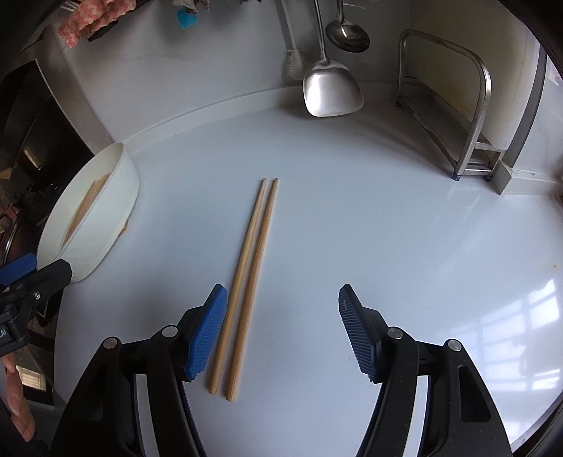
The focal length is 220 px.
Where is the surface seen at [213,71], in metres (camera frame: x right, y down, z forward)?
(-0.128, -0.317, 0.302)

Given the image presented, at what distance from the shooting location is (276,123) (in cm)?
33.1

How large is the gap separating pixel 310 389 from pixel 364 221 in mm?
161

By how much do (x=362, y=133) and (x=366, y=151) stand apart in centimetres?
4.6

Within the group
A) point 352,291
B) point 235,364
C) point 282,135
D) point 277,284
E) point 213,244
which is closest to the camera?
point 352,291

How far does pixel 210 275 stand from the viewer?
0.681 ft

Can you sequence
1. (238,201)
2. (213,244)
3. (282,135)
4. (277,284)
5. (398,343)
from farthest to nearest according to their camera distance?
(282,135)
(238,201)
(213,244)
(277,284)
(398,343)

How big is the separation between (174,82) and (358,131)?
0.363 meters

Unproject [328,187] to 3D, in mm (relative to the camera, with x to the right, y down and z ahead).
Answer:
(52, -58, 235)

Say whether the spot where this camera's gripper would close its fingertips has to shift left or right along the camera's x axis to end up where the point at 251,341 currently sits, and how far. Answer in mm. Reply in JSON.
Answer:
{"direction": "left", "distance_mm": 27}

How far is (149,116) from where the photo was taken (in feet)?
1.192

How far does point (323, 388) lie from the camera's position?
13.8cm

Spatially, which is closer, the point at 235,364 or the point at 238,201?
the point at 235,364

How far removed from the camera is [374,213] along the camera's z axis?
207mm

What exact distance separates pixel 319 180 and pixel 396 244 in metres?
0.115

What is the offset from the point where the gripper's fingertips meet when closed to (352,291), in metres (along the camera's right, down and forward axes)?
(0.034, -0.010, -0.026)

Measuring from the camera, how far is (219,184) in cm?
27.6

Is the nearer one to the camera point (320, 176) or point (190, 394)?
point (190, 394)

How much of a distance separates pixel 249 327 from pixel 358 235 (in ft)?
0.430

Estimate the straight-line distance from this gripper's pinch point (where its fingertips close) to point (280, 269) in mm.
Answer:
69

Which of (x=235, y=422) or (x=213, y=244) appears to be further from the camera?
(x=213, y=244)

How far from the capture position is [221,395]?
0.475 ft

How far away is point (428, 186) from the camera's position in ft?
0.689

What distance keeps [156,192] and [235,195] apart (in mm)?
156

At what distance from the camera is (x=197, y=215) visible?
25.4cm

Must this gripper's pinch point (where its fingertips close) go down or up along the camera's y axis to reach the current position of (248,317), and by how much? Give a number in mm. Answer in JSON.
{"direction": "down", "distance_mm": 31}

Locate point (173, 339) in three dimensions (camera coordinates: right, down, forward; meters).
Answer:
(-0.041, 0.038, 0.068)
